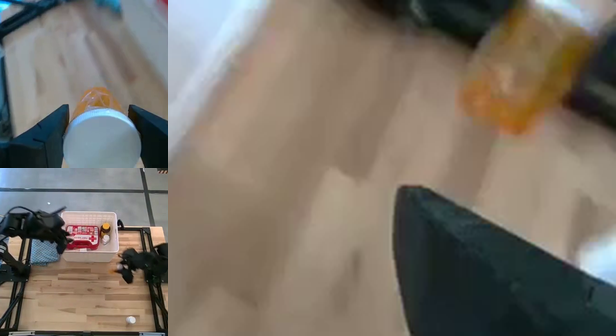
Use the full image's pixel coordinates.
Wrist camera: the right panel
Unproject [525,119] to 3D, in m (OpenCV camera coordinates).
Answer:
(0.061, -0.024, 0.373)

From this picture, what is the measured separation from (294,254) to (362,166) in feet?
0.34

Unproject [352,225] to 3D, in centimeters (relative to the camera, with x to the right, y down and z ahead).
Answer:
(-3.5, 4.7, 61.5)

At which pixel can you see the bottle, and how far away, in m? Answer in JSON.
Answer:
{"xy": [522, 56], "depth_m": 0.362}

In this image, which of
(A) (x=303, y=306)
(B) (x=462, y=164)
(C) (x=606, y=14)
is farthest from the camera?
(B) (x=462, y=164)

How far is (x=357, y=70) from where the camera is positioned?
2.239ft

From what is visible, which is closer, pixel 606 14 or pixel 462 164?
pixel 606 14

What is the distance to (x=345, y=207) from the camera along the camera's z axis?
0.62m

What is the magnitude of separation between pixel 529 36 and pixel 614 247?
370 millimetres

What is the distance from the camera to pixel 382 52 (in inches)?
27.70

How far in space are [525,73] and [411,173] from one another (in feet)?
1.01

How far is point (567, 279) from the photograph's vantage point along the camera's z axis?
0.277 ft

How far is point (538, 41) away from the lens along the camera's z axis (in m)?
0.36

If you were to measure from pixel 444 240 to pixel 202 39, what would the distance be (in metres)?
0.41

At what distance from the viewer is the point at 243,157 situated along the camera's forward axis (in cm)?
59.4

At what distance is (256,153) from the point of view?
60.0 cm

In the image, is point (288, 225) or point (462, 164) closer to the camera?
point (288, 225)

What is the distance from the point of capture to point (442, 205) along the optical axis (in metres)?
0.10
